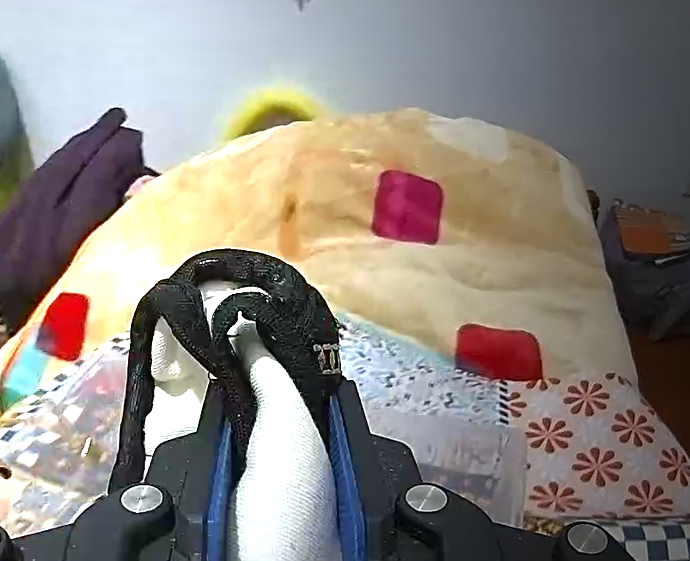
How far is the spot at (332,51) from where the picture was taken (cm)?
135.6 cm
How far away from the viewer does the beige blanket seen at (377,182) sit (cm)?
66.1 cm
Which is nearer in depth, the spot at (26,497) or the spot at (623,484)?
The spot at (26,497)
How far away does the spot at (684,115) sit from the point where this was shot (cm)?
129.6 cm
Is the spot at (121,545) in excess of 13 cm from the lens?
No
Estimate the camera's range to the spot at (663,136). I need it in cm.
134.5 cm
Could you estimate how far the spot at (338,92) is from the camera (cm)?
142.2 cm
